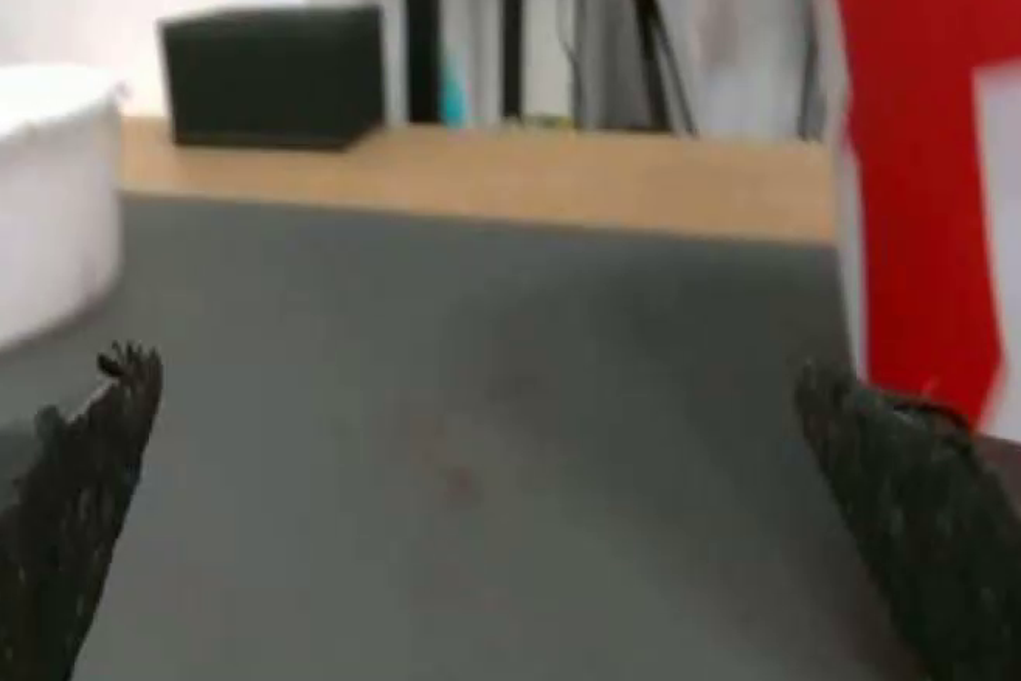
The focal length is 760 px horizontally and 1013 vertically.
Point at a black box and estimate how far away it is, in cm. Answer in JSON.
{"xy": [256, 76], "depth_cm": 74.8}
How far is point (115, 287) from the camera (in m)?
0.494
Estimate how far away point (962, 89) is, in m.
0.168
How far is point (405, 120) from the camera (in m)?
1.002
